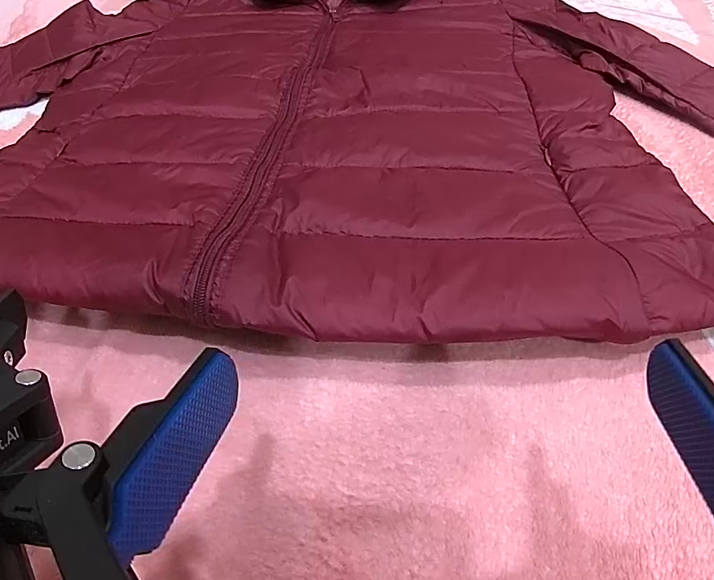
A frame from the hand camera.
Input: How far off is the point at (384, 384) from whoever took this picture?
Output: ~19.9 centimetres
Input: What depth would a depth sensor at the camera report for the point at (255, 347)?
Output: ~21.4 centimetres
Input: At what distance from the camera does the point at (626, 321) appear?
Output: ~17.6 centimetres
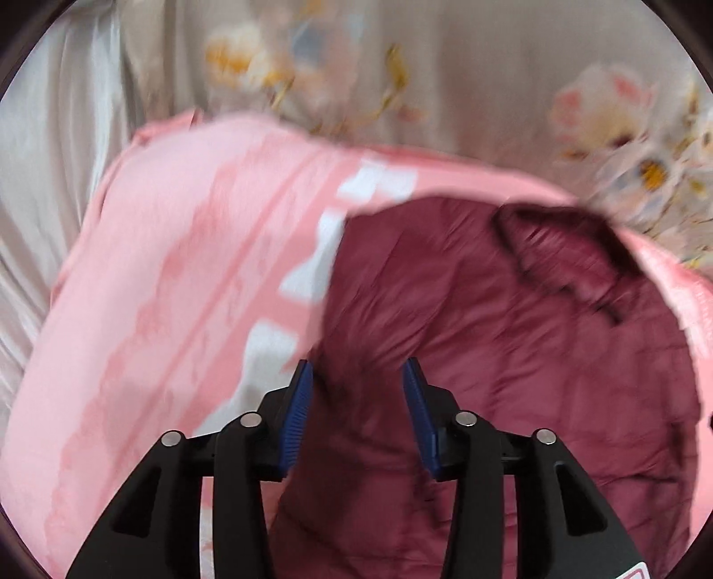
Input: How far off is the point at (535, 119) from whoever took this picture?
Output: ~26.0 centimetres
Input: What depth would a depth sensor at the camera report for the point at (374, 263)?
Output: ~24.4 centimetres
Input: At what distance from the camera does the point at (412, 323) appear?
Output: ~21.6 centimetres
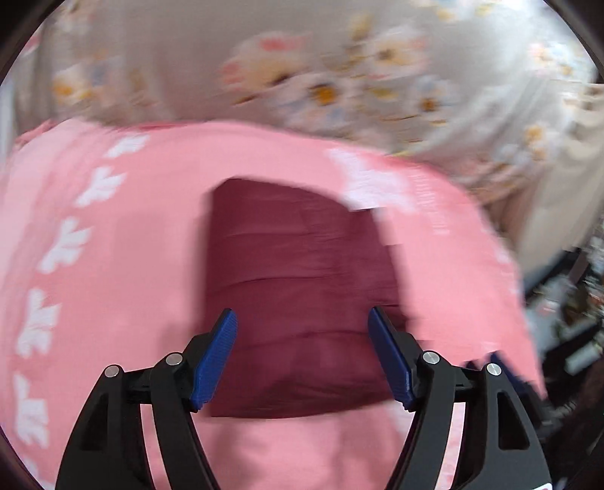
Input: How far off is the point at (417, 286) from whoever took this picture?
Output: ~40.3 centimetres
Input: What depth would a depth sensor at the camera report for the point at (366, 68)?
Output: ~40.5 centimetres
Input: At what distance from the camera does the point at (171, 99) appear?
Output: ~40.5 centimetres
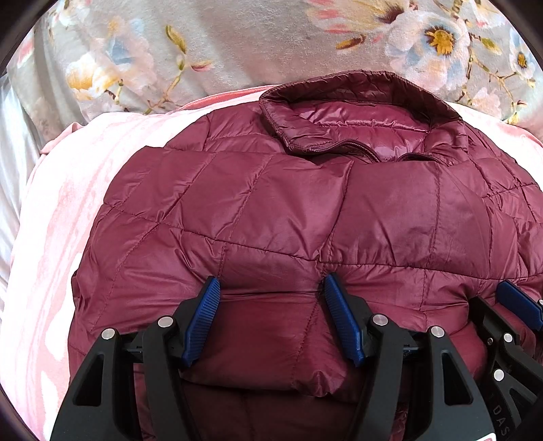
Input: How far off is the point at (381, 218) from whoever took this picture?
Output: ~10.2 centimetres
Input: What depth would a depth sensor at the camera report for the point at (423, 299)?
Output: ~8.5 centimetres
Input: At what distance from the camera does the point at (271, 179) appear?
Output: ~13.5 centimetres
